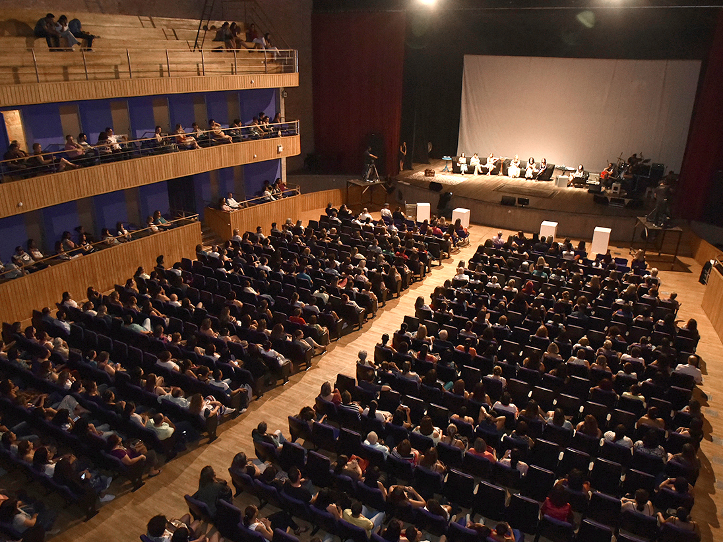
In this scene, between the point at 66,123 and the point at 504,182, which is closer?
the point at 66,123

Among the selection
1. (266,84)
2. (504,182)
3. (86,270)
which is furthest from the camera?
(504,182)

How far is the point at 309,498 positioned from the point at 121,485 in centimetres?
288

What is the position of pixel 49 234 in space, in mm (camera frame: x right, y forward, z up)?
(-8049, 14110, 945)

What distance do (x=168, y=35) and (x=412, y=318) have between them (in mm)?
12792

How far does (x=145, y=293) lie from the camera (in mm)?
12022

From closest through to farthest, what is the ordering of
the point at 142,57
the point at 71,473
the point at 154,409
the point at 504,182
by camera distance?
the point at 71,473 < the point at 154,409 < the point at 142,57 < the point at 504,182

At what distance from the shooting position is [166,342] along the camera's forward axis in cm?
960

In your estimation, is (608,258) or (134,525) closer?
(134,525)

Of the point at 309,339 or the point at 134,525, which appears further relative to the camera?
the point at 309,339

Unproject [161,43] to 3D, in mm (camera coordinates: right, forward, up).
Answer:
(-6043, 16632, 6898)

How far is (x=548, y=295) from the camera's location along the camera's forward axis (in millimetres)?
11431

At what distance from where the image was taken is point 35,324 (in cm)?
1050

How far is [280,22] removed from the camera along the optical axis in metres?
21.6

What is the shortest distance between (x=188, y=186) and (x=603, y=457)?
591 inches

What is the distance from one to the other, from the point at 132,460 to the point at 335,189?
1569 cm

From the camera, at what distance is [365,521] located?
238 inches

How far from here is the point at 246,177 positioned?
2005 cm

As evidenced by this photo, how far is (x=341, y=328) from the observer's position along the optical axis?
11275 mm

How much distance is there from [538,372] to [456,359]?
131 centimetres

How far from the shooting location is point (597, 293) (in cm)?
1173

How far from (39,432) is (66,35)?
10.4 metres

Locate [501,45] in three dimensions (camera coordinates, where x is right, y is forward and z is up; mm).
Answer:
(5160, 20615, 8333)
